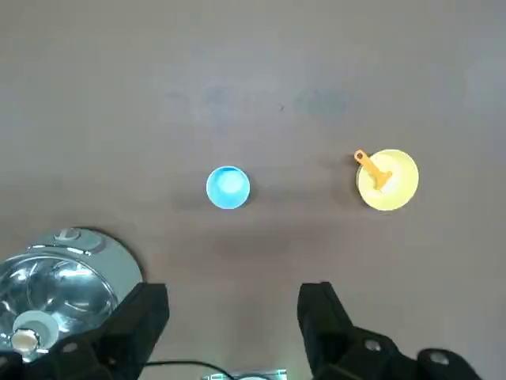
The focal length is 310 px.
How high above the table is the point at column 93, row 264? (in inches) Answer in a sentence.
Measured up from the table, the point at column 93, row 264 is at 4.7 inches.
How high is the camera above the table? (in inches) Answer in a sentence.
The camera is 24.2 inches above the table.
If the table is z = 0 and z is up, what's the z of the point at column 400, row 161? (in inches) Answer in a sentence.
Measured up from the table, the point at column 400, row 161 is at 0.9 inches.
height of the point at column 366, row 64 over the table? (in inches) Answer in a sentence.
Relative to the table, the height of the point at column 366, row 64 is 0.0 inches.
